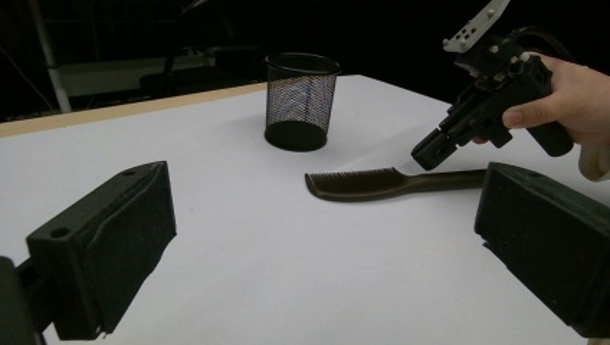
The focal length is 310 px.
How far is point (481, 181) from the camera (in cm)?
36.0
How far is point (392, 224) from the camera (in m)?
0.285
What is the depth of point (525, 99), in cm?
27.9
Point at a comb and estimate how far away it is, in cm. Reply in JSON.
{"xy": [380, 183], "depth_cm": 33.0}
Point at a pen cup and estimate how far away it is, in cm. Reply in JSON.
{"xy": [301, 74], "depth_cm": 33.0}
